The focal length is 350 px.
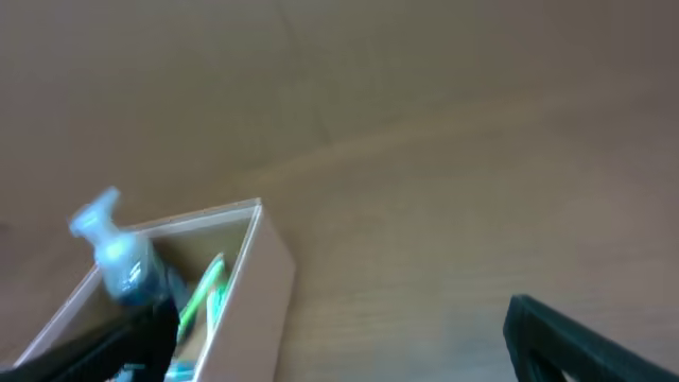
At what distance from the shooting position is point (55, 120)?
0.656 meters

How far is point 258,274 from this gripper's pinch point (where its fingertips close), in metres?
0.247

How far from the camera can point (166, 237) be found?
40.9 centimetres

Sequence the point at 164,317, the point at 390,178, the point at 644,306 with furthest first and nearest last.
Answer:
the point at 390,178
the point at 644,306
the point at 164,317

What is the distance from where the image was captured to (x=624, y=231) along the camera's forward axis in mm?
330

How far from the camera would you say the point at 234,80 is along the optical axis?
1.968 feet

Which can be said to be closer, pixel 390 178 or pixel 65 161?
pixel 390 178

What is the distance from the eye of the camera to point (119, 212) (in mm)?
711

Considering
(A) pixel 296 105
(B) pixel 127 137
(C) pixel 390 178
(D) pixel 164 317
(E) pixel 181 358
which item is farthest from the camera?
(B) pixel 127 137

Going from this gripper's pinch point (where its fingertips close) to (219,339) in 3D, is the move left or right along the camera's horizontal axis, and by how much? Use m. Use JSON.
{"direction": "left", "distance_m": 0.086}

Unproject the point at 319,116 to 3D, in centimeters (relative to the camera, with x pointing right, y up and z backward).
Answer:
(-3.1, 13.5, -63.4)

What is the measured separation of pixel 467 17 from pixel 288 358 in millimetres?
536

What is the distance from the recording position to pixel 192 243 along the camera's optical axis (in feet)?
1.351

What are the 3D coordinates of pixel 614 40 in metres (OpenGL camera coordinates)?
(0.443, 0.237, -0.543)

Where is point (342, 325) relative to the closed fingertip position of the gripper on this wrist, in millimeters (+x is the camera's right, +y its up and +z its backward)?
(6, -100, -246)

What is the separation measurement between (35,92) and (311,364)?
69.8cm

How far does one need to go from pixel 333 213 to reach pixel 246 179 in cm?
24.2

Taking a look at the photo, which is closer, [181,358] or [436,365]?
[436,365]

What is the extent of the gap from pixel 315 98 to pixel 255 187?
0.194m

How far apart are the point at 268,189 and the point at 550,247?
1.407 ft

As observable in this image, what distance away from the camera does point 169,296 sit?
14.63 inches

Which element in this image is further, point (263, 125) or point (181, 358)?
point (263, 125)

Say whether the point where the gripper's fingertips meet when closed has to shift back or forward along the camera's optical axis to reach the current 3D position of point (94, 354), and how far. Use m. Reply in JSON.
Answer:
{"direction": "back", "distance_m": 0.029}

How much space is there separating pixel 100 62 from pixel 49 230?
1.354 feet

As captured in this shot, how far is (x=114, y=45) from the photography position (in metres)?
0.571

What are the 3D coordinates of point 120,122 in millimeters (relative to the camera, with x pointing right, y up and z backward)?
(-414, 128, -654)

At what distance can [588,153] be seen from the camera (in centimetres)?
43.4
